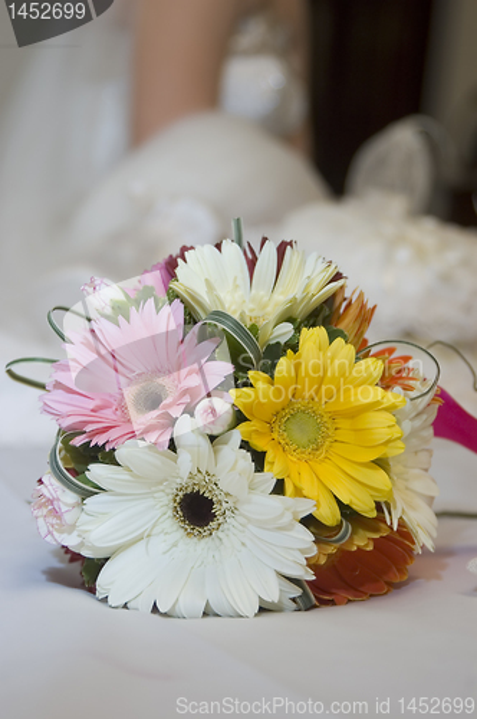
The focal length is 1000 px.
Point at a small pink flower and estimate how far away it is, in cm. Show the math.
Position in the image: (132, 377)
Endpoints: (46, 413), (217, 341)
Apparent size = √((217 - 46)² + (413 - 341)²) = 186 px
Actual size ≈ 8.7 cm
Depth = focal length × actual size / apparent size = 1000 × 8.7 / 186 = 46.8 cm
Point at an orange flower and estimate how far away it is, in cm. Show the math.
Position in the image: (362, 562)
Endpoints: (312, 591), (411, 535)
Apparent size = √((411 - 312)² + (591 - 535)²) = 114 px
Actual size ≈ 5.6 cm
Depth = focal length × actual size / apparent size = 1000 × 5.6 / 114 = 49.1 cm
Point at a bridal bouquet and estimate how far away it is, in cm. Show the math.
Position in the image: (237, 437)
Endpoints: (10, 371), (433, 481)
Apparent size = √((433 - 10)² + (481 - 371)²) = 437 px
Actual size ≈ 20.4 cm
Depth = focal length × actual size / apparent size = 1000 × 20.4 / 437 = 46.7 cm
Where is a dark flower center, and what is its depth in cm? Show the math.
Position in the image: (200, 505)
Endpoints: (198, 470), (201, 538)
Apparent size = √((201 - 198)² + (538 - 470)²) = 68 px
Actual size ≈ 3.1 cm
Depth = focal length × actual size / apparent size = 1000 × 3.1 / 68 = 45.6 cm
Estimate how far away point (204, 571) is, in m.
0.460
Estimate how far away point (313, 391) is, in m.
0.471
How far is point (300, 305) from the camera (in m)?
0.485
